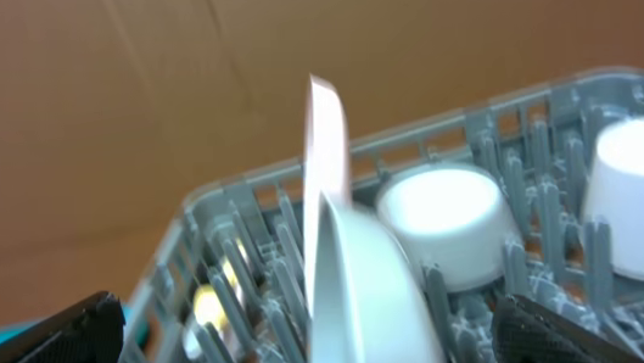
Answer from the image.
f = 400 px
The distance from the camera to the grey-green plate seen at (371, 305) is 0.090 metres.
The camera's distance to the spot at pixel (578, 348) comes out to 0.070 metres.
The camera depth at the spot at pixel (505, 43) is 0.558 metres.
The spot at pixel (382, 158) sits 0.447 metres from the camera.
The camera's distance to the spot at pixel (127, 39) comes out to 0.566 metres.
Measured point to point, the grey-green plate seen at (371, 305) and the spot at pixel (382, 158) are 0.365 metres apart.
